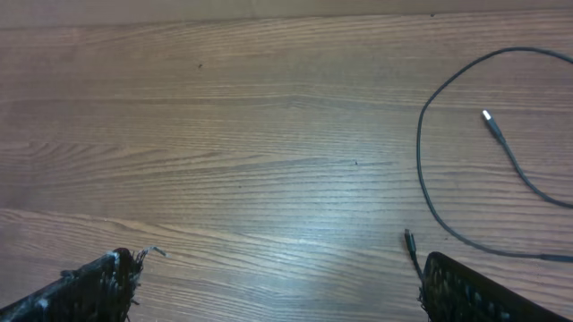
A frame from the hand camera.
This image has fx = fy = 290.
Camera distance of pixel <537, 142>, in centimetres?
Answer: 39.1 cm.
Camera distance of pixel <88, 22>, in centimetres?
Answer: 58.6 cm.
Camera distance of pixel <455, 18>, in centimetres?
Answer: 46.2 cm.
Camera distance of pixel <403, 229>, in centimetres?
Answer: 38.9 cm.
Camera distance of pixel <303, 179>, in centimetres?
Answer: 43.0 cm.
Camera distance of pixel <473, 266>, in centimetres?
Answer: 36.3 cm.
